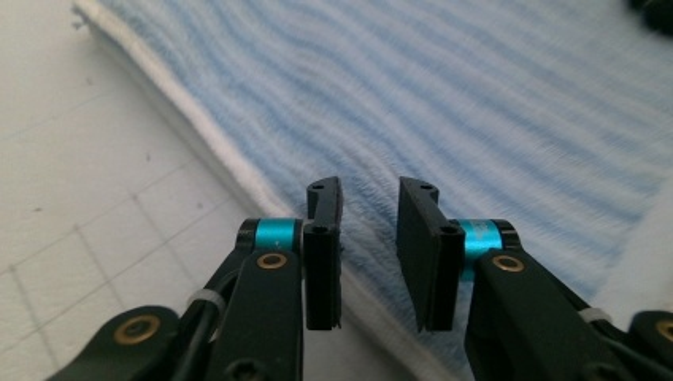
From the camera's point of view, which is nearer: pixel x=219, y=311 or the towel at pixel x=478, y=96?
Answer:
pixel x=219, y=311
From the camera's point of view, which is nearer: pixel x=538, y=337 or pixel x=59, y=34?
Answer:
pixel x=538, y=337
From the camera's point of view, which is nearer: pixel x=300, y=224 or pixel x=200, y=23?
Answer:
pixel x=300, y=224
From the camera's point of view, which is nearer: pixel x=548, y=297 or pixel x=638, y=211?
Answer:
pixel x=548, y=297
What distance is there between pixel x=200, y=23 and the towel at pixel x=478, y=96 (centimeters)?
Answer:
~14 cm
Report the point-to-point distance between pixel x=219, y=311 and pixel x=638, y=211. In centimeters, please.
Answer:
~15 cm
